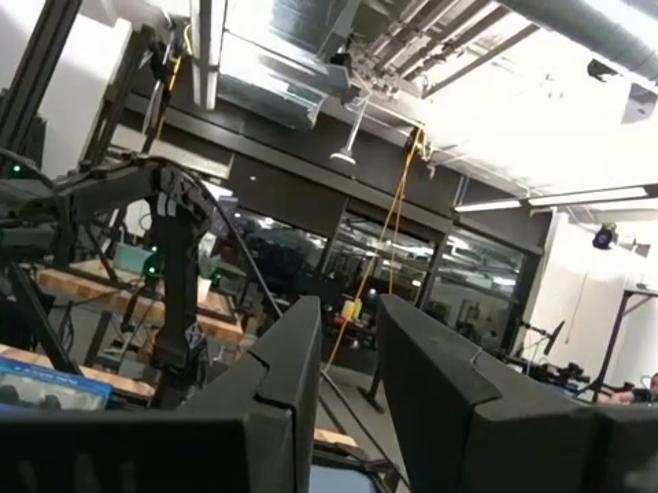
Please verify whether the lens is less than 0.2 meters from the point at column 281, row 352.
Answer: yes
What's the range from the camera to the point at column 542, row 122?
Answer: 3.49 meters
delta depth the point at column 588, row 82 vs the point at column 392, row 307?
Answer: 2.83 meters
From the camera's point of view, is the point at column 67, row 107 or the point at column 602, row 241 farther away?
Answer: the point at column 602, row 241
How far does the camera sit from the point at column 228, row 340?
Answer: 1.62 meters
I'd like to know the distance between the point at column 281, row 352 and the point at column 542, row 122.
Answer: 3.92 meters
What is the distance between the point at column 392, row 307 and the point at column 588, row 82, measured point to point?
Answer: 3.47 meters
